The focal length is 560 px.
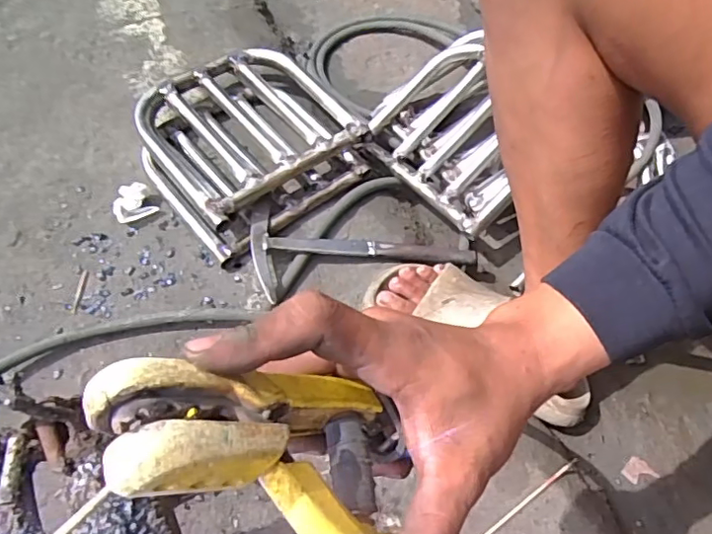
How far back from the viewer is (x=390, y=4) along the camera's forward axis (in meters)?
1.09

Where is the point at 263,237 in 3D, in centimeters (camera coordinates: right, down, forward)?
(-11.4, -3.6, 71.2)

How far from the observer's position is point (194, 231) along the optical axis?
2.410ft

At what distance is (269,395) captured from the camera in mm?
213

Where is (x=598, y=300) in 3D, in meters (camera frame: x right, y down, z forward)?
(0.121, 0.017, 0.271)

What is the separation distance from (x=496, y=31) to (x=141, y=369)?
1.169ft

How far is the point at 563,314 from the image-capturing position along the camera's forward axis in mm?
272

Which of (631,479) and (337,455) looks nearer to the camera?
(337,455)

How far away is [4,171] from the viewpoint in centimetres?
80.7

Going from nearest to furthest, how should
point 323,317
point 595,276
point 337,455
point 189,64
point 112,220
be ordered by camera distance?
point 323,317
point 337,455
point 595,276
point 112,220
point 189,64

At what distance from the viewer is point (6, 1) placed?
989mm

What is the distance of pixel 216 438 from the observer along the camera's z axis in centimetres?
17.7

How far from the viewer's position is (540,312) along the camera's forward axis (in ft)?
0.92

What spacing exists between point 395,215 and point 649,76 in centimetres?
45.6

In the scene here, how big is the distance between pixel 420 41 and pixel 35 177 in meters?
0.65

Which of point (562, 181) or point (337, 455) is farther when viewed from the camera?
point (562, 181)

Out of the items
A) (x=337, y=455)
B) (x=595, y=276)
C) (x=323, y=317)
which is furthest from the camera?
(x=595, y=276)

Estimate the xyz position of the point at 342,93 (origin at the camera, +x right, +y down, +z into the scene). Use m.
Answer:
(-0.022, -0.290, 0.966)

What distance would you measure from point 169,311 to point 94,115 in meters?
0.36

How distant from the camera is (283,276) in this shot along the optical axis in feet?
2.31

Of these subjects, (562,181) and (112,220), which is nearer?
(562,181)

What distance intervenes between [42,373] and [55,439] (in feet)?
1.14
